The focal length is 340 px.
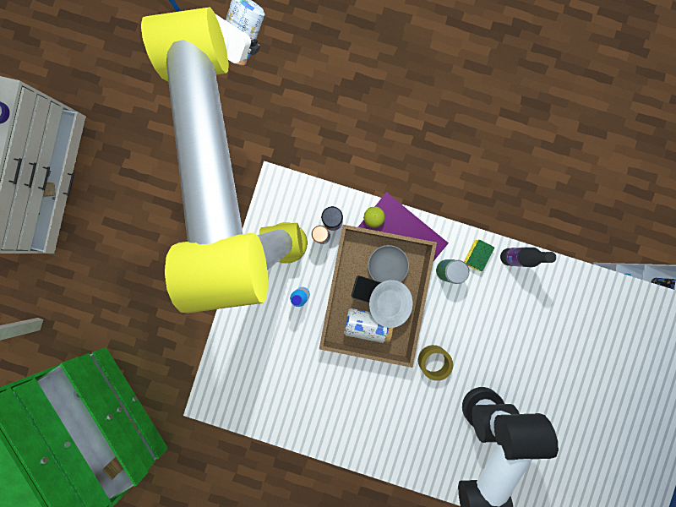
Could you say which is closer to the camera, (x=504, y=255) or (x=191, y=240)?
(x=191, y=240)

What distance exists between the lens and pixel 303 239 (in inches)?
44.27

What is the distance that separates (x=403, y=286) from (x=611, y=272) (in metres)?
0.71

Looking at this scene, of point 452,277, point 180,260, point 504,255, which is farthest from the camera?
point 504,255

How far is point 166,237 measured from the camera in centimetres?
212.1

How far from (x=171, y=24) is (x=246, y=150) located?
5.197 ft

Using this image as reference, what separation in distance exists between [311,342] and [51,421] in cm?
150.3

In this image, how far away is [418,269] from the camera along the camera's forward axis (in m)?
1.15

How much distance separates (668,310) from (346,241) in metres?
1.09

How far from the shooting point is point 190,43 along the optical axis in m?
0.58

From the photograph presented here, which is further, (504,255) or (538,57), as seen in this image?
(538,57)

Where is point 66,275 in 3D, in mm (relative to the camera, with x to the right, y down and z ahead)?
(-1681, 133, 2129)

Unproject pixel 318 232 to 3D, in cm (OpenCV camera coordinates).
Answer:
(-5.9, -6.2, 102.5)

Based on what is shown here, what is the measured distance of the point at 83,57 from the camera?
2132mm

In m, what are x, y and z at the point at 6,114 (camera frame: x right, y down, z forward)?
(-1.619, -0.678, 1.679)

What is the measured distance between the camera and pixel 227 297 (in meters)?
0.46

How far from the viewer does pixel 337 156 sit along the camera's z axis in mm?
2108

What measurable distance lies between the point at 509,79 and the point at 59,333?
124.92 inches

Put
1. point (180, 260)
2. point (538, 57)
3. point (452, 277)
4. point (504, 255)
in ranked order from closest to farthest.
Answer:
point (180, 260) → point (452, 277) → point (504, 255) → point (538, 57)

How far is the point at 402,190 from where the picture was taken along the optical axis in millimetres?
2101

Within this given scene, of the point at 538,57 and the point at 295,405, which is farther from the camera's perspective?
the point at 538,57

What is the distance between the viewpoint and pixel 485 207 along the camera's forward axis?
2094 mm

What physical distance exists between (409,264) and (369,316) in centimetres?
22.3
